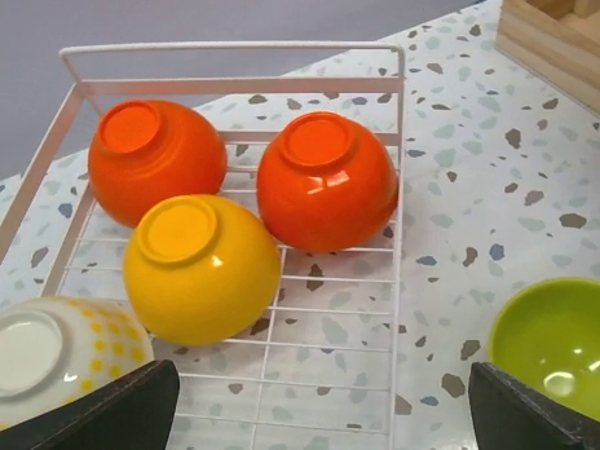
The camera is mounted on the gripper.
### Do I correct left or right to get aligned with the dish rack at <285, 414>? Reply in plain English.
Looks like left.

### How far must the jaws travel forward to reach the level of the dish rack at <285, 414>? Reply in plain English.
Something like 9.4 cm.

